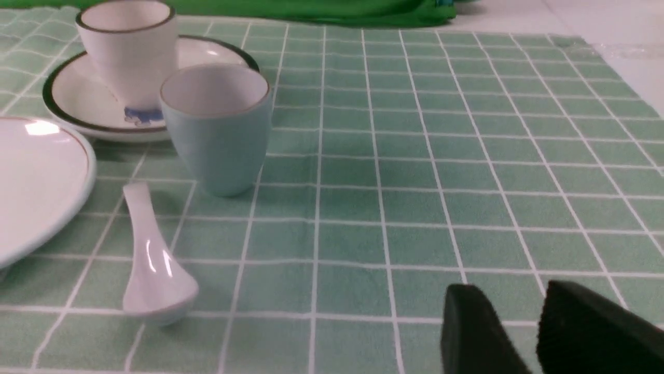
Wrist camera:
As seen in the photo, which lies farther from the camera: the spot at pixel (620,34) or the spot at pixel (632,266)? spot at pixel (620,34)
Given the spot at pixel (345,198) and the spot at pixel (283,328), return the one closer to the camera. spot at pixel (283,328)
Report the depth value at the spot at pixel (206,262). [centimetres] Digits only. 30.8
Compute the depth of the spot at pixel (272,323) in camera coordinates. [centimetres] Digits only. 27.5
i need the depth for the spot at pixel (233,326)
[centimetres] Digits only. 27.2
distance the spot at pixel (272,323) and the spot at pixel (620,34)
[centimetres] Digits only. 61.4
